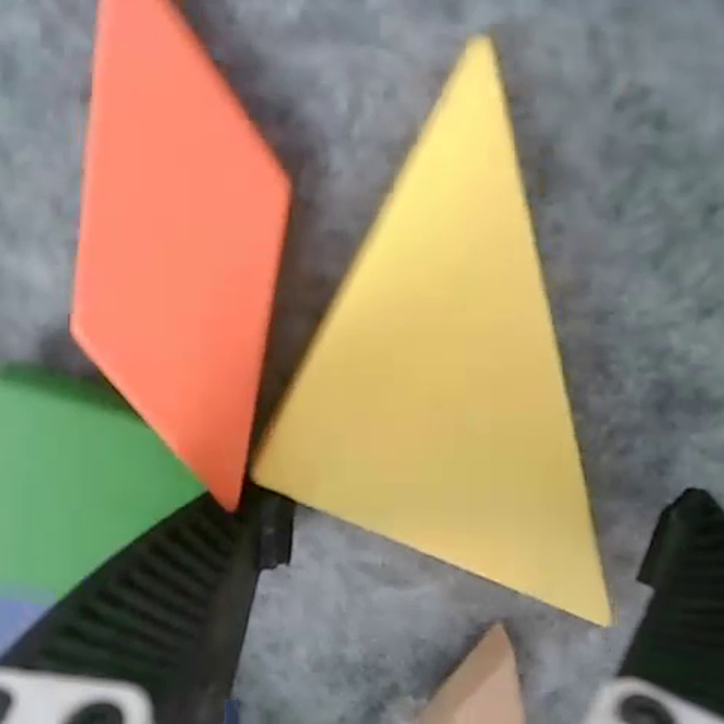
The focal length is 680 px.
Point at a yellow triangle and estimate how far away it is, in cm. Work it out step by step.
Location: (423, 426)
Endpoints: (294, 381), (553, 328)
Size in pixels = √((553 − 294)² + (381 − 328)²) = 264 px
Physical size ≈ 3.7 cm
Distance from the camera = focal length × physical size / size in pixels = 680 × 3.7 / 264 = 9.5 cm
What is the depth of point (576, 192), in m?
0.09
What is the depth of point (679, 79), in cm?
8.7
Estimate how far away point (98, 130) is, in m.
0.08
